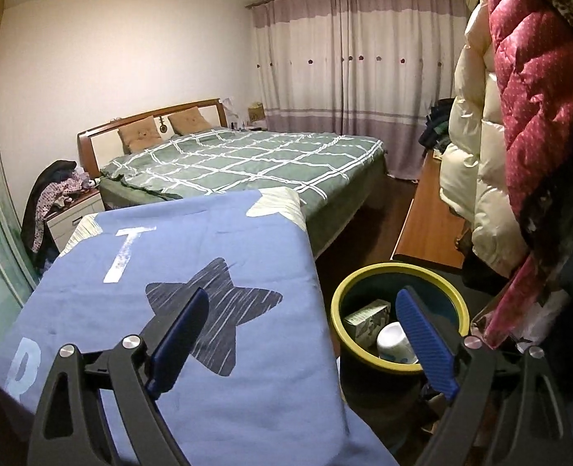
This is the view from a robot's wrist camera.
(1) Depth of the point at (171,408) from the viewer? A rough figure will do. Reply in plain English.
Solution: The camera sees the point at (171,408) at a depth of 20 centimeters.
(2) Which is at a greater distance from the camera, the point at (365,284) or the wooden cabinet seen at (428,220)? Reply in plain English.
Solution: Of the point at (365,284) and the wooden cabinet seen at (428,220), the one sitting further away is the wooden cabinet seen at (428,220).
(3) Along the viewing direction, how far away is the blue cloth seen at (205,374)? A rough figure will do. Reply in plain English.
Solution: The image puts the blue cloth seen at (205,374) at a depth of 25 centimeters.
(4) Is the separation between the green-white carton seen at (366,315) and the camera under 90 centimeters?
Solution: yes
(5) What distance separates the white paper cup seen at (393,340) from the camera? A rough figure will do. Reply in plain English.
Solution: Seen from the camera, the white paper cup seen at (393,340) lies at a depth of 37 centimeters.
(6) I want the depth gap: how far behind the point at (192,391) is the point at (256,10)? A rough figure will do. Reply in plain English.
Solution: The additional distance from the camera to the point at (256,10), beyond the point at (192,391), is 246 centimeters.
(7) does the point at (362,94) sit further than 500 centimeters away from the lens
Solution: no
